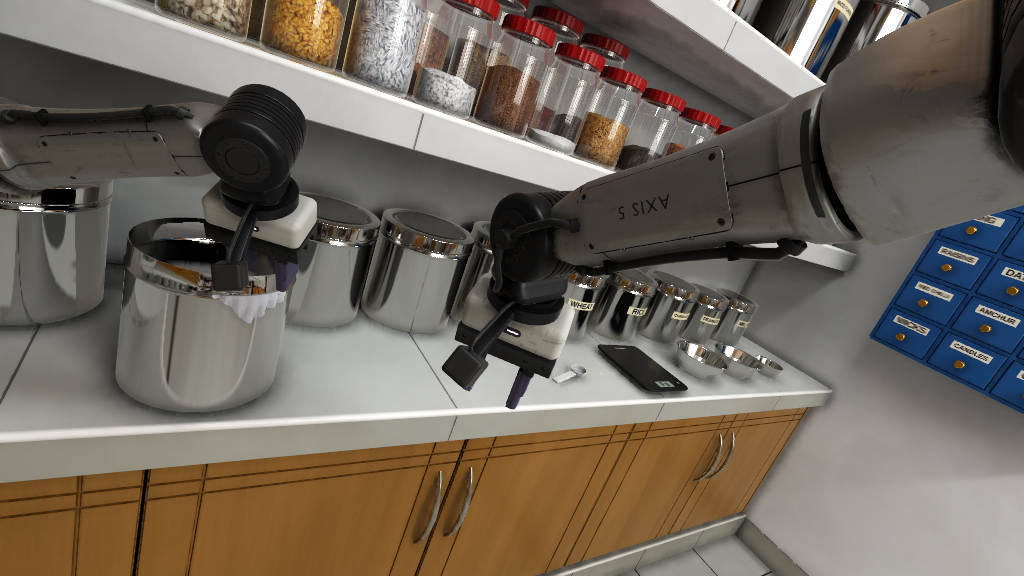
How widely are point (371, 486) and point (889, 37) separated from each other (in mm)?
944

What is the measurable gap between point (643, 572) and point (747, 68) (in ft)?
5.200

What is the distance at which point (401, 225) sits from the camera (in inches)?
40.06

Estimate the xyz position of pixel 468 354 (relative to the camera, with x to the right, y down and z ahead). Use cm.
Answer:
(-3.2, 4.9, 35.6)

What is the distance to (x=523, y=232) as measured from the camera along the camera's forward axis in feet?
1.176

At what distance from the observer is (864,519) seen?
1.670m

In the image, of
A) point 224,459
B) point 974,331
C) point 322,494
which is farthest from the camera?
point 974,331

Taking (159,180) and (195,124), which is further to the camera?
(159,180)

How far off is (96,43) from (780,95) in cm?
134.7

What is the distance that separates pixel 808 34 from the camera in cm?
119.3

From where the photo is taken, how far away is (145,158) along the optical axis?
0.425m

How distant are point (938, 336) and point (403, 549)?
158.2 centimetres

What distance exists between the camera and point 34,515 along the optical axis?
0.629 metres

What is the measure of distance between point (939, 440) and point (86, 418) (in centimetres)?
212.1

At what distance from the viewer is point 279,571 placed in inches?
34.75

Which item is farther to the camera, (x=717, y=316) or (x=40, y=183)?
(x=717, y=316)

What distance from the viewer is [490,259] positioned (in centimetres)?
115.3

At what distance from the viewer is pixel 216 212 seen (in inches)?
18.67

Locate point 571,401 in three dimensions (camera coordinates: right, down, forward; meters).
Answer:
(0.129, 0.246, 1.052)

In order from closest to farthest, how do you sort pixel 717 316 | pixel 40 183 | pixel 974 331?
pixel 40 183 → pixel 974 331 → pixel 717 316

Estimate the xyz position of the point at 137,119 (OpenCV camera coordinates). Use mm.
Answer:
(-319, -144, 413)

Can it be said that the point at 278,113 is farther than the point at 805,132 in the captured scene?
Yes

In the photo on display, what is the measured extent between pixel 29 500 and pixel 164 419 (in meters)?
0.186
